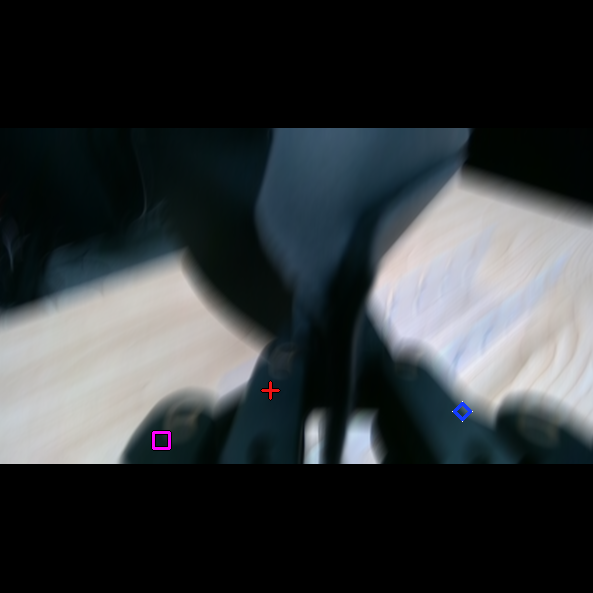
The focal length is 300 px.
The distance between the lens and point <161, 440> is 5 cm.
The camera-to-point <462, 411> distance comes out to 6 cm.
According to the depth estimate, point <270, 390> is 6 cm from the camera.
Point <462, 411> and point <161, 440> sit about 6 cm from each other.
